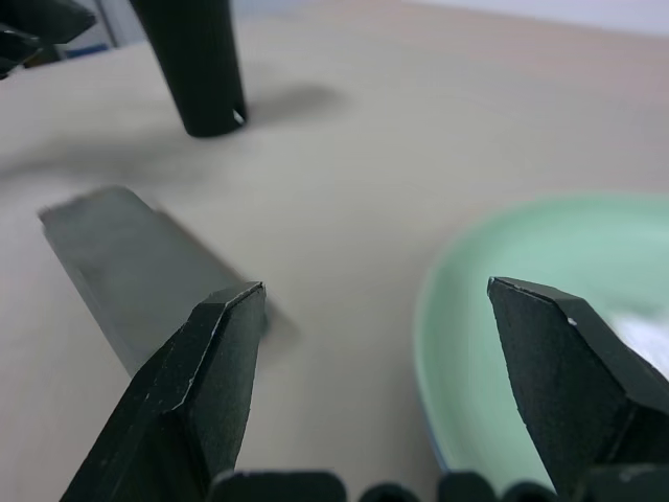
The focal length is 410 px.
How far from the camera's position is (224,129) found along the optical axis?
1.129 feet

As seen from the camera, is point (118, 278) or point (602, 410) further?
point (118, 278)

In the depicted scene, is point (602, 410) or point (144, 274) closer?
point (602, 410)

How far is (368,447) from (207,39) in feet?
0.94

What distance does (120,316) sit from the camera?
0.18m

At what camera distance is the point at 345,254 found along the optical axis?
23.0 cm

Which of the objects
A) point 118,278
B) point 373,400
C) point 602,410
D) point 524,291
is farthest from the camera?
point 118,278

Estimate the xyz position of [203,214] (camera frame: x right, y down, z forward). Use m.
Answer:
(-0.083, -0.024, 0.271)

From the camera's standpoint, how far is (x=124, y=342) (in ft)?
0.56

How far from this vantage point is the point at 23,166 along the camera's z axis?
13.64 inches

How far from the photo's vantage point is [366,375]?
0.17 meters

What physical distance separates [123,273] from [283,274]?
8.0cm

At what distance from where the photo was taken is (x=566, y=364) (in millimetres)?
71

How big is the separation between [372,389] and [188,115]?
0.896 ft

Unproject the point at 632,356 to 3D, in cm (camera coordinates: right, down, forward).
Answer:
(4.8, 1.7, 6.4)

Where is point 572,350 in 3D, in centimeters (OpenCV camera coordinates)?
(4.1, 1.7, 6.9)

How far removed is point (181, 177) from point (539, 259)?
0.25m

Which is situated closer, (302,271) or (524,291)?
(524,291)

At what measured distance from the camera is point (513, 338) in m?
0.09

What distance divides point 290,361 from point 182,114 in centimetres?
25.0

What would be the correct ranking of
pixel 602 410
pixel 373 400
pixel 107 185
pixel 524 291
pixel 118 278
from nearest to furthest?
pixel 602 410
pixel 524 291
pixel 373 400
pixel 118 278
pixel 107 185

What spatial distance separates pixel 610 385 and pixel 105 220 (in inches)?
9.80

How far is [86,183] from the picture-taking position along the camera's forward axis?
314 millimetres
